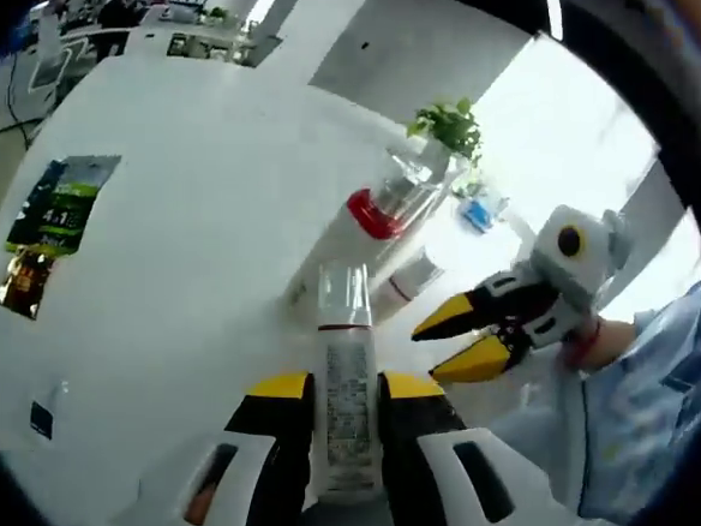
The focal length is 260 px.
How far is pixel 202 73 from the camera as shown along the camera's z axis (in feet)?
1.658

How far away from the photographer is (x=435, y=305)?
1.246ft

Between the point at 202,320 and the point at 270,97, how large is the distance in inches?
27.10

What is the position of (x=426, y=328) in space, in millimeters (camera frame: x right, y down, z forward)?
(52, 44, 164)

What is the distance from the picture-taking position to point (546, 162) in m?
1.694

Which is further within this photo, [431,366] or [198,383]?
[431,366]

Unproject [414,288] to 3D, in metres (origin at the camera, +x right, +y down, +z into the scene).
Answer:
(0.052, 0.021, 0.202)

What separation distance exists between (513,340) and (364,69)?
324.8cm

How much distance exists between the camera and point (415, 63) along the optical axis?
6.987ft

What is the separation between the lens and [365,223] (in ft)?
0.519

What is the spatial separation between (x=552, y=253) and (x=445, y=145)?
105.4 cm

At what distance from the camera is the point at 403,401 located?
0.079 m

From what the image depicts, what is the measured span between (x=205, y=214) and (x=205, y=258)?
6.0 centimetres

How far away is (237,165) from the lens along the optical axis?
320 millimetres

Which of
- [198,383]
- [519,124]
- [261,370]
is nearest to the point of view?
[198,383]

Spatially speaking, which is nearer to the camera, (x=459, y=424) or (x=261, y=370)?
(x=459, y=424)

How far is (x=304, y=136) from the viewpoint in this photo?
1.715ft

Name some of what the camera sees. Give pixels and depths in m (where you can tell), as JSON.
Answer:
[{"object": "white bench", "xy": [168, 270], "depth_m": 0.179}, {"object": "slim clear-capped bottle", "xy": [345, 378]}]
